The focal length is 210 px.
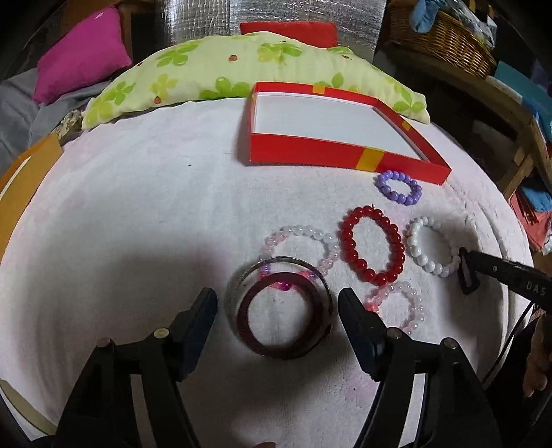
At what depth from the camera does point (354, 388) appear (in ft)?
0.316

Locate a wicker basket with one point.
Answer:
(448, 38)

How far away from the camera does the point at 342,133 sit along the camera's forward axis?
25.8 cm

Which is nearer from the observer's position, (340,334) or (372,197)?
(340,334)

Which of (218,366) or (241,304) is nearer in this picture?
(218,366)

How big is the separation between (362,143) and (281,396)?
285 mm

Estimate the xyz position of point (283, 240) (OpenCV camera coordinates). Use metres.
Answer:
(0.005, 0.003, 0.151)

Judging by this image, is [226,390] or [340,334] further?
[340,334]

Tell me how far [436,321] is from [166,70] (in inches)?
21.91

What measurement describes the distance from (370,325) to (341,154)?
16.9 cm

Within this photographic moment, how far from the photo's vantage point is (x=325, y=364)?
0.105 meters

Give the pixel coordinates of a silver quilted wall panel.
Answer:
(207,17)

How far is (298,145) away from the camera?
0.614ft

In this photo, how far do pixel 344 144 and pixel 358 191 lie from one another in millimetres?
48

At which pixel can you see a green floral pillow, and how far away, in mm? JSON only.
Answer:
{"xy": [207, 76], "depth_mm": 309}

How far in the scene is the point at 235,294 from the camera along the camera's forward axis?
0.126m

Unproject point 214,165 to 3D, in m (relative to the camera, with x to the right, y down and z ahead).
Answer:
(-0.064, -0.073, 0.203)

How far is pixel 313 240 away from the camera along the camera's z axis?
0.501ft

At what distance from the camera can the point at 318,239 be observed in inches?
6.00

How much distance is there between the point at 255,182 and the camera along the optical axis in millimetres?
189
